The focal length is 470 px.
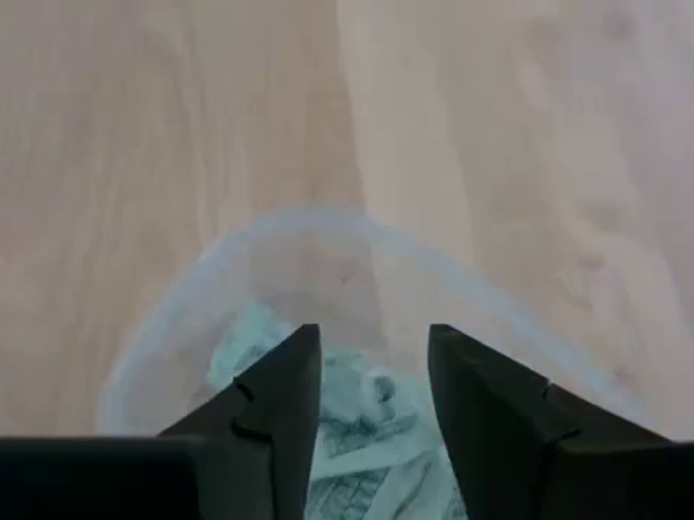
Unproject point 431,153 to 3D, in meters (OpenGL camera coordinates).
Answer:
(0.038, 0.048, -0.213)

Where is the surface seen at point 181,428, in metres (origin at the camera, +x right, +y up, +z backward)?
(-0.022, -0.022, -0.060)

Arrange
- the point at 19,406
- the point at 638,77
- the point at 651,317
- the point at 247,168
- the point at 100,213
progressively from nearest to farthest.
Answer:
the point at 19,406
the point at 100,213
the point at 247,168
the point at 651,317
the point at 638,77

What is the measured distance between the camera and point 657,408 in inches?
7.52

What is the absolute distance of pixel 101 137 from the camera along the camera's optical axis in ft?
0.581

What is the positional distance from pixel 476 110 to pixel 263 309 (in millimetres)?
145

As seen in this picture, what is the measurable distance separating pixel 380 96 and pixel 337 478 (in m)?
0.164

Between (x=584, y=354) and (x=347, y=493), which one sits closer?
(x=347, y=493)

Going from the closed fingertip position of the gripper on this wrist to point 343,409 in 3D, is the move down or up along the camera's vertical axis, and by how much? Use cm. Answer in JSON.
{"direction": "down", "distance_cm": 3.0}

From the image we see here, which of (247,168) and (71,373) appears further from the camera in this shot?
(247,168)

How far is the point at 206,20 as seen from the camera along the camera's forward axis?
0.695ft

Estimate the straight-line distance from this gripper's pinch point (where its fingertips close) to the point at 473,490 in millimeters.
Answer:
38

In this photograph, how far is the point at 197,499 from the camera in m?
0.035

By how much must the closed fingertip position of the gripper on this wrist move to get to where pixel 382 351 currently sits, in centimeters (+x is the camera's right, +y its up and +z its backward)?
(0.7, -1.4, -6.1)

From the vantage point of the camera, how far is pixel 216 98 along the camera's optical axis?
0.197 meters

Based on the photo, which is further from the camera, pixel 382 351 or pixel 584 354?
pixel 584 354

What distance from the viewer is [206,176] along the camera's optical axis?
0.596 feet

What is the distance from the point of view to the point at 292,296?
171mm

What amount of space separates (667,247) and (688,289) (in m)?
0.021

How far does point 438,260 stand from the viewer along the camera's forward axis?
0.633ft

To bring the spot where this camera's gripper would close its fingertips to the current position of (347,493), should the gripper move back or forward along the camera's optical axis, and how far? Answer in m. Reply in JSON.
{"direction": "forward", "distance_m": 0.035}

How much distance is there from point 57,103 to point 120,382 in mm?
113

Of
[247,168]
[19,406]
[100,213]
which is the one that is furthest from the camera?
[247,168]

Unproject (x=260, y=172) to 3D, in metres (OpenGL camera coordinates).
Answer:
(-0.035, 0.035, -0.188)

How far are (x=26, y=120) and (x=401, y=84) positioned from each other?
16.0 cm

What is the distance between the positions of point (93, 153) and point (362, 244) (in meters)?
0.109

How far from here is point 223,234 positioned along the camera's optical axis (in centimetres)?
17.4
